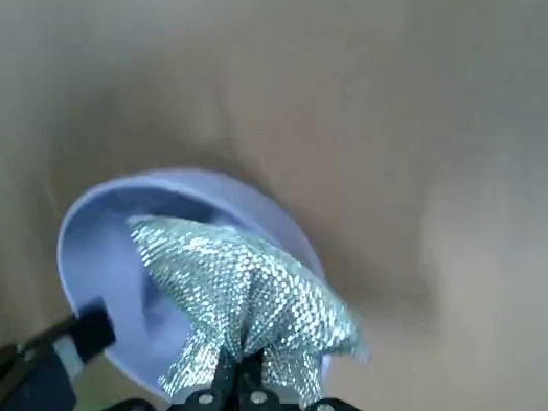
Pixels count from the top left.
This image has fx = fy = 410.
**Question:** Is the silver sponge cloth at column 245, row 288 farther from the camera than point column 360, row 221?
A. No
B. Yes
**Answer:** A

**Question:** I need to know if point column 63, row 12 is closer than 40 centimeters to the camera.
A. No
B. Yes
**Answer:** B

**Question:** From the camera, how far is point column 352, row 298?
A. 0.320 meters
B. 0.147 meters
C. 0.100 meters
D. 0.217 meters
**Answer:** D

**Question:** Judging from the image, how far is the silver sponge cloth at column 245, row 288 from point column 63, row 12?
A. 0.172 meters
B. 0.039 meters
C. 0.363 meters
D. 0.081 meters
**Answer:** A

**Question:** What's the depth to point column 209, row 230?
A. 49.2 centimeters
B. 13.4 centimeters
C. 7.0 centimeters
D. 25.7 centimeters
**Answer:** B

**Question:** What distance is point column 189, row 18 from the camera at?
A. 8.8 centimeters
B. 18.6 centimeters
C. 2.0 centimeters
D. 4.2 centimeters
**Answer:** B

